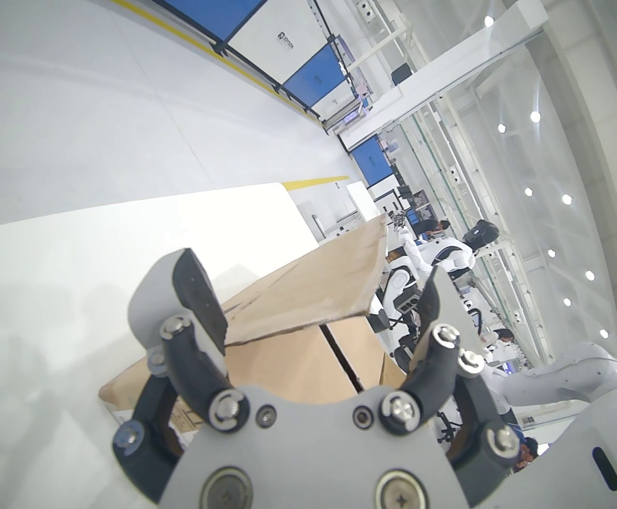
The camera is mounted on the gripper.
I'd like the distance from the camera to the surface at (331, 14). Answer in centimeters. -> 408 centimeters
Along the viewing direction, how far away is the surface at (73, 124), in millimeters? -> 892 millimeters
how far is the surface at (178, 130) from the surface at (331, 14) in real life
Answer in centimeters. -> 473 centimeters
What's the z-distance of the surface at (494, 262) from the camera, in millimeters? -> 5497 millimeters
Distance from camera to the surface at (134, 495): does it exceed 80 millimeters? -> Yes
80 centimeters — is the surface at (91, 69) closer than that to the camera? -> No
